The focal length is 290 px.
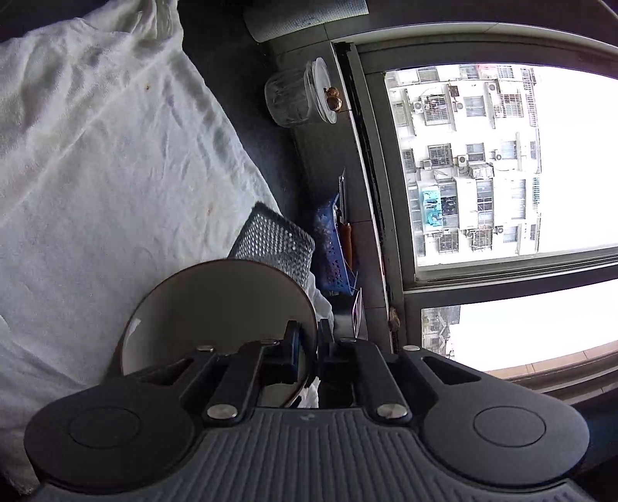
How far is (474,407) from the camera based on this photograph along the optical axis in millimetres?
56

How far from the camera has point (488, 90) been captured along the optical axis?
0.429 meters

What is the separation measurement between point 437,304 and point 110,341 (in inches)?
26.34

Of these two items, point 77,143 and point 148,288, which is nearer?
point 77,143

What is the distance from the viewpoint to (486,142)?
19.19 inches

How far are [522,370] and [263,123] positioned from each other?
1.097m

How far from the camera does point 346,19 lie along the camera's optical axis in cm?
34.1

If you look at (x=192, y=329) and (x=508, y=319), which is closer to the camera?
(x=192, y=329)

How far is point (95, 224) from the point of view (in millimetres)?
132

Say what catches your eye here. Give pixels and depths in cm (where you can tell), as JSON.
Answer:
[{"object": "window", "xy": [502, 162]}, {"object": "white towel", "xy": [97, 174], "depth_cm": 13.1}]

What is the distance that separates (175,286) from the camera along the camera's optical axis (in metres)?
0.161

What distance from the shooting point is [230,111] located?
0.281 metres

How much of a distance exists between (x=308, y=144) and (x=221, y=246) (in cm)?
29.6

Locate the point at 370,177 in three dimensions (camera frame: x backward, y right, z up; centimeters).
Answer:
(-52.3, 12.0, 14.9)

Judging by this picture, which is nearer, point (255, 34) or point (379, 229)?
point (255, 34)

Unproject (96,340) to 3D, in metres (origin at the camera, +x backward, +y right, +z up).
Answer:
(-0.125, -0.117, -0.046)

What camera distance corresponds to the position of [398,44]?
1.364 ft

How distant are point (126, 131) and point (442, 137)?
562mm
